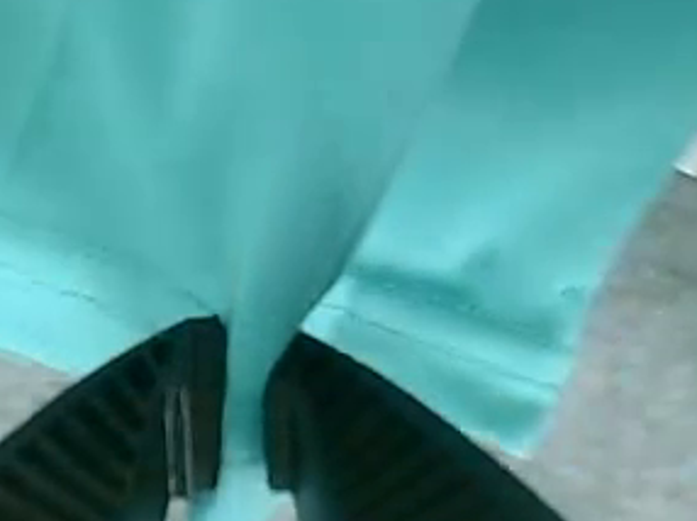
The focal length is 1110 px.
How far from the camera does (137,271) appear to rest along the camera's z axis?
0.459ft

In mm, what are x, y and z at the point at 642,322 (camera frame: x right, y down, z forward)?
(46, 9, 179)

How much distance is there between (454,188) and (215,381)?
40mm

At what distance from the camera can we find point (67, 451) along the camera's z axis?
0.11 m

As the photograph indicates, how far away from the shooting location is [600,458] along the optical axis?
19.4 centimetres

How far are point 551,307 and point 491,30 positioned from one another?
0.132ft

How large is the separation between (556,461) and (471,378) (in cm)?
4.5

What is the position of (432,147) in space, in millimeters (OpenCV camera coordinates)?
(11, -14, 142)

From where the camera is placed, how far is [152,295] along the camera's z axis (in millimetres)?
141

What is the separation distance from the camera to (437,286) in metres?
0.15

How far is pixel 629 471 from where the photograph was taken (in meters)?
0.20

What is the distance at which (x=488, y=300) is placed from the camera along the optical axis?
152 mm

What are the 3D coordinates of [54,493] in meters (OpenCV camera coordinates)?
(-0.027, 0.021, 0.103)

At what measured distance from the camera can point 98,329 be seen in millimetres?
142

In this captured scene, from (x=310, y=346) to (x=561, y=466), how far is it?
76 millimetres

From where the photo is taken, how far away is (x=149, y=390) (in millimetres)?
120

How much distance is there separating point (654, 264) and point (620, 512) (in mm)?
52
